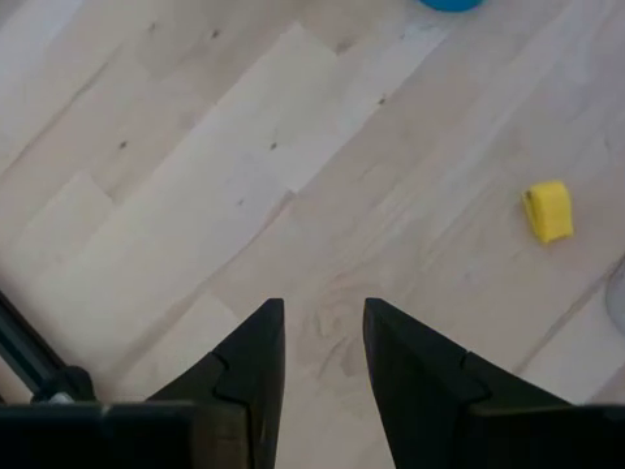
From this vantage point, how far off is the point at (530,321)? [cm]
29.0 cm
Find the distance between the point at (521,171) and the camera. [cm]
29.8 cm
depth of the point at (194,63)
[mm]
319 mm
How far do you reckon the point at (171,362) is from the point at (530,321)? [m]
0.252 m
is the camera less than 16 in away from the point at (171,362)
yep
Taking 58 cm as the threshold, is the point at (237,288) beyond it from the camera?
nope
